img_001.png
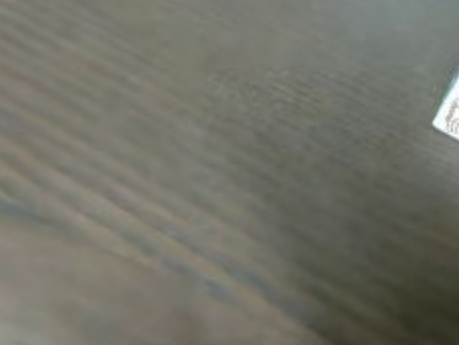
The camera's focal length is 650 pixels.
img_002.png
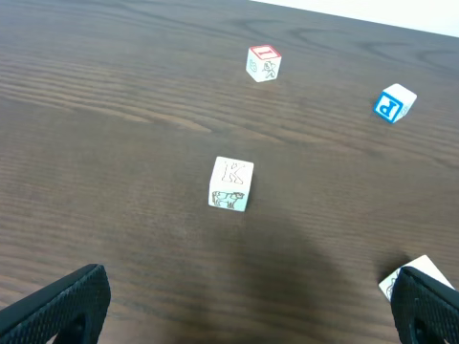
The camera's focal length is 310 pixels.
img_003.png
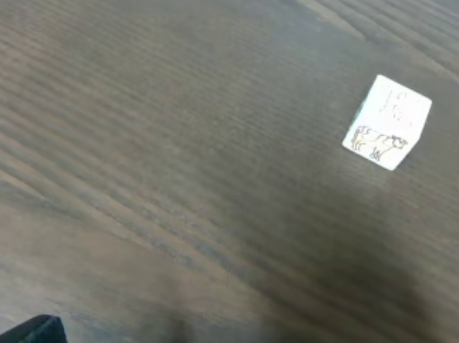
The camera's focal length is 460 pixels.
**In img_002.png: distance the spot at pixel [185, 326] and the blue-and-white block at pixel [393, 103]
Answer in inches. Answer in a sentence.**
Measured in 3D, the distance from the spot at pixel [185, 326] to the blue-and-white block at pixel [393, 103] is 12.1 inches.

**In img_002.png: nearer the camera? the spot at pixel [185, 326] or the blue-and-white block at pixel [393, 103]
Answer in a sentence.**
For the spot at pixel [185, 326] versus the blue-and-white block at pixel [393, 103], closer to the camera is the spot at pixel [185, 326].

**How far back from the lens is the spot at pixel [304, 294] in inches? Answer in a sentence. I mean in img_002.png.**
The spot at pixel [304, 294] appears at a camera distance of 8.5 inches.

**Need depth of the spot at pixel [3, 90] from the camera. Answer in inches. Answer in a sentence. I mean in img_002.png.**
The depth of the spot at pixel [3, 90] is 12.7 inches.

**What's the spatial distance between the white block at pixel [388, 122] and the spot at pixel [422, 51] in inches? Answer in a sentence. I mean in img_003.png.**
A string stretched from the white block at pixel [388, 122] to the spot at pixel [422, 51] would measure 4.1 inches.

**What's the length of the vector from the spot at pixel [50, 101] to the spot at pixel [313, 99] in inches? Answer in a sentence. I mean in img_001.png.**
The spot at pixel [50, 101] and the spot at pixel [313, 99] sit about 3.5 inches from each other.

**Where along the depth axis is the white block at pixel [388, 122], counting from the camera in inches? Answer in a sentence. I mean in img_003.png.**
The distance between the lens and the white block at pixel [388, 122] is 8.3 inches.

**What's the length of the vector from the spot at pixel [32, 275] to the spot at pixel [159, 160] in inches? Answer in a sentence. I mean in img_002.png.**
The spot at pixel [32, 275] and the spot at pixel [159, 160] sit about 5.0 inches from each other.

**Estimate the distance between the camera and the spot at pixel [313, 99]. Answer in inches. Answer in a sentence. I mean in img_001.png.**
The distance between the lens and the spot at pixel [313, 99] is 9.2 inches.

